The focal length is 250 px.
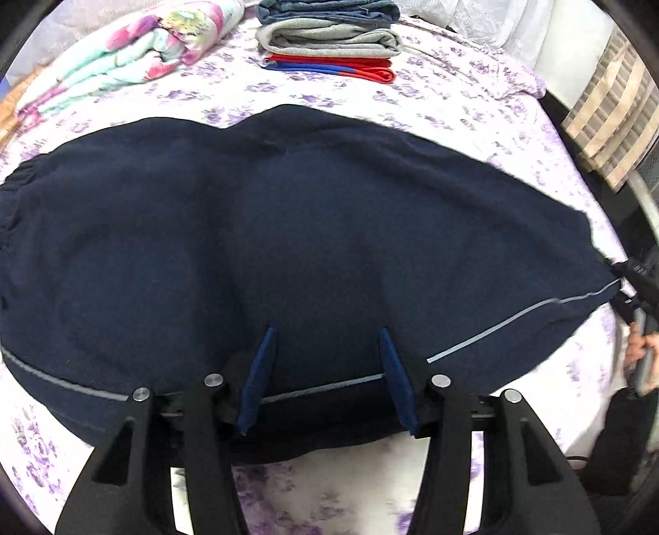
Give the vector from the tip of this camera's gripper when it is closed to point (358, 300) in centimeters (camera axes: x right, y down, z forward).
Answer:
(1.6, -1.9, 0.1)

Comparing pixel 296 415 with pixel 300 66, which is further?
pixel 300 66

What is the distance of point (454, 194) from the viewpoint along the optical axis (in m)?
0.181

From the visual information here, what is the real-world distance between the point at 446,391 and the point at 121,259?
0.498 ft

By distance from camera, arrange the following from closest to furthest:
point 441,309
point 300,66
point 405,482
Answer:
point 405,482
point 441,309
point 300,66

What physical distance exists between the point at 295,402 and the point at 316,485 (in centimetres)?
4.6

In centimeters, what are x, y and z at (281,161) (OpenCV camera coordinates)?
(-3.2, -7.7, 16.6)

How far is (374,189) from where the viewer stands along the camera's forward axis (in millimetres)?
171

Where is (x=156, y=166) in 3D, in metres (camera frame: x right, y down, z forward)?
(-0.099, -0.061, 0.114)

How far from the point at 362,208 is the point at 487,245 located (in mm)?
104

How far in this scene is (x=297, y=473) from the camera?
90 millimetres

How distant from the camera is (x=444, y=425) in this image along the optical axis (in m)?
0.055

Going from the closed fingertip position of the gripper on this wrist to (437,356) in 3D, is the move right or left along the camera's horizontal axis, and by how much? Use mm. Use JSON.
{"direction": "right", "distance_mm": 61}

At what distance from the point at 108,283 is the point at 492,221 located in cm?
26.8

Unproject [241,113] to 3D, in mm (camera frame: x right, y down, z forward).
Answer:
(-83, -152, 202)

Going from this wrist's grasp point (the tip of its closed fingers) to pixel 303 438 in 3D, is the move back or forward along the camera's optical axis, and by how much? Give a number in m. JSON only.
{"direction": "back", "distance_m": 0.035}

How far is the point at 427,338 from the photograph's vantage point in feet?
0.429

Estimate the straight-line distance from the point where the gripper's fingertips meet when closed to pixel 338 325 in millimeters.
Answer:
12

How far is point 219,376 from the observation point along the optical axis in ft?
0.250

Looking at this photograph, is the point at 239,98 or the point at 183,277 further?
the point at 239,98

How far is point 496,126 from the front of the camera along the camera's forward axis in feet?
1.185

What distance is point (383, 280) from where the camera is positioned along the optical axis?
0.140 meters

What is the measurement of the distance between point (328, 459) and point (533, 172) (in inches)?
19.34

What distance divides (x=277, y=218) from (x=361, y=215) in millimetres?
54

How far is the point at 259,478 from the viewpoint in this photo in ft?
0.277

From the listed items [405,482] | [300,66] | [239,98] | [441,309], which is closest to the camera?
[405,482]

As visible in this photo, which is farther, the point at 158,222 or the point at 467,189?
the point at 467,189
